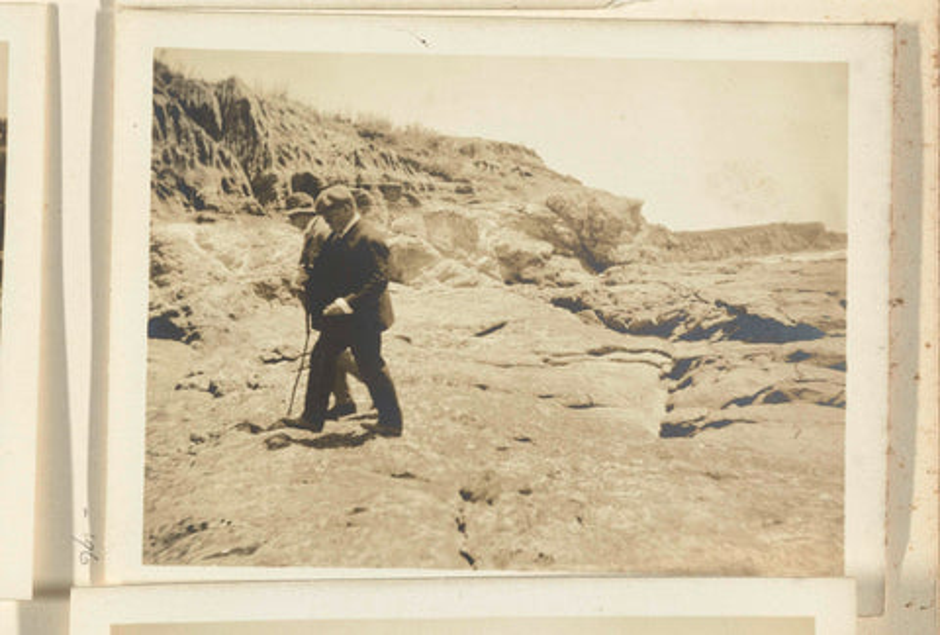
The sepia photograph at <498, 314> measures 10.6 centimetres across.
The camera sees the sepia photograph at <498, 314> at a depth of 16.6 centimetres.
